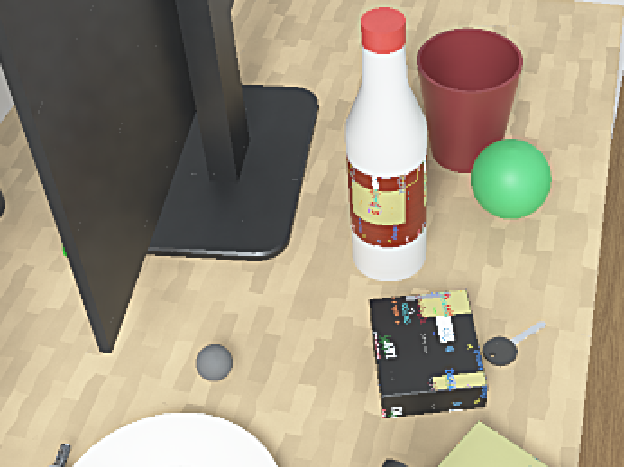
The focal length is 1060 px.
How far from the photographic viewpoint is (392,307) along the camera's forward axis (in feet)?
2.60

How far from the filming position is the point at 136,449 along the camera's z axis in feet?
2.43

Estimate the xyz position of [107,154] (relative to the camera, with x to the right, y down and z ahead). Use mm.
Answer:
(-128, -50, 673)

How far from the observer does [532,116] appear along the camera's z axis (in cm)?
97.2

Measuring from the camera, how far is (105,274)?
685mm

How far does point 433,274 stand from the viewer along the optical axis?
2.777ft

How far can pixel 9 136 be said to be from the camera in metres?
1.00

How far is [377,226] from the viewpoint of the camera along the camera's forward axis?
2.627 feet

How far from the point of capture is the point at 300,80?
103.2cm

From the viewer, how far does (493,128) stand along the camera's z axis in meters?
0.88
